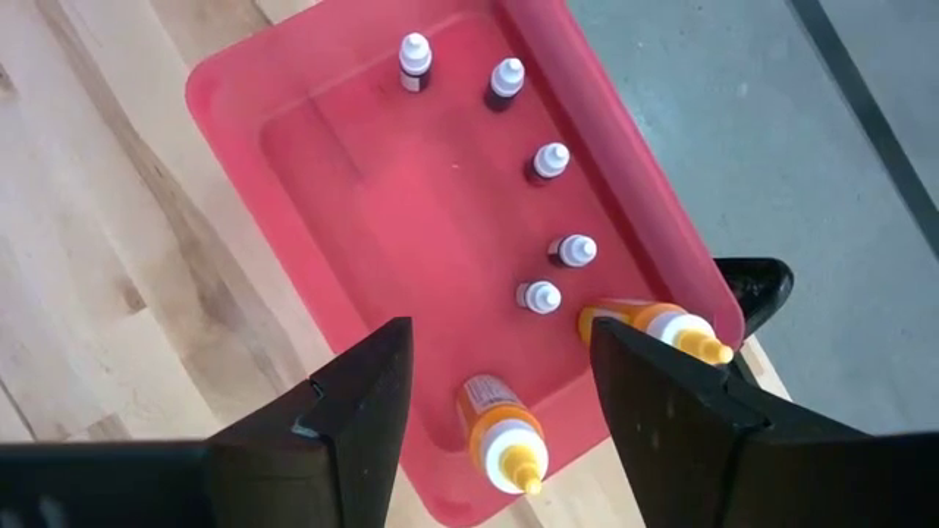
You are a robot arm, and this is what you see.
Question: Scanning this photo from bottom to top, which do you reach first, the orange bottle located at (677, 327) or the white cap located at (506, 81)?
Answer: the orange bottle

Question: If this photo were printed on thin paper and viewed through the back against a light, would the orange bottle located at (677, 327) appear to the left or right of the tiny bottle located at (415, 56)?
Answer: left

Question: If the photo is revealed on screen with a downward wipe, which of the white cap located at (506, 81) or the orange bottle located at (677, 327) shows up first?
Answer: the white cap

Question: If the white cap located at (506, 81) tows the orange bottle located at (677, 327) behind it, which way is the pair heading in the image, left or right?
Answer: left

